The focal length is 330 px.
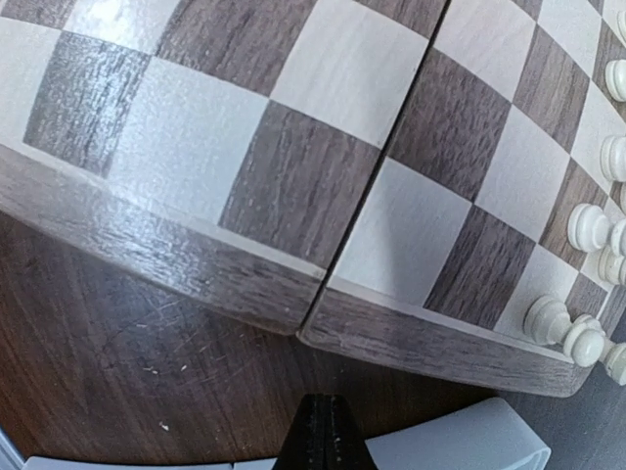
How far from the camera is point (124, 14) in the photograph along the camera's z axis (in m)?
0.06

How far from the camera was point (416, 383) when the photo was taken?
12.4cm

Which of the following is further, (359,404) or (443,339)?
(359,404)

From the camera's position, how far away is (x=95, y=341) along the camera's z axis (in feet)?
0.33

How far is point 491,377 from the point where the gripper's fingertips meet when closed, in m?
0.06

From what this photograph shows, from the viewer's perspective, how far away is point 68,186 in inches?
2.61

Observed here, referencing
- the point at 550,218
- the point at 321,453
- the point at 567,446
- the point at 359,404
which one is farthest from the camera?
the point at 567,446

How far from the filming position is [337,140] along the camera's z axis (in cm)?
7.3

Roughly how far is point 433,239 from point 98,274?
0.349 ft

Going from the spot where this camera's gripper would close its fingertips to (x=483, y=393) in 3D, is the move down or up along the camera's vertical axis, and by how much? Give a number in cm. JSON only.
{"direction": "down", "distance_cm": 2.2}

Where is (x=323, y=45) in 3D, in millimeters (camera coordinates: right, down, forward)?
(1, -42, 67)

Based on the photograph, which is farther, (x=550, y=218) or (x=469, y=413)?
(x=469, y=413)

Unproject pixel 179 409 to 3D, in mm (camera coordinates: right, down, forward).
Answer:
(-55, 71, 112)

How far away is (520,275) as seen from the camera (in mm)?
89

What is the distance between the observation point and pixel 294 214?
0.07m

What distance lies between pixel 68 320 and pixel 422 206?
12.7 cm

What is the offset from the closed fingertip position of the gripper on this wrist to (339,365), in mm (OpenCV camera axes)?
(7, -5, 25)

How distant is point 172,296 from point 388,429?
108 mm

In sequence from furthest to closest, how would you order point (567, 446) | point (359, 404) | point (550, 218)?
point (567, 446), point (359, 404), point (550, 218)

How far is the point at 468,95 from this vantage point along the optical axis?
0.07m

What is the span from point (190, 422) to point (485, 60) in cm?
16.2

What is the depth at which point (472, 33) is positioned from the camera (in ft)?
0.23

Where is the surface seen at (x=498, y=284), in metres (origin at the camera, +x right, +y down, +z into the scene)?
(0.054, 0.015, 0.088)

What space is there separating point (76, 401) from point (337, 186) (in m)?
0.14

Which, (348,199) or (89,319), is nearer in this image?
(348,199)

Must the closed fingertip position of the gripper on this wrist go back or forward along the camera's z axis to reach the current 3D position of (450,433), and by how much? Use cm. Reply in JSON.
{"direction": "forward", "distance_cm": 2.7}

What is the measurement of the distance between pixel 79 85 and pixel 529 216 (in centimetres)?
12.7
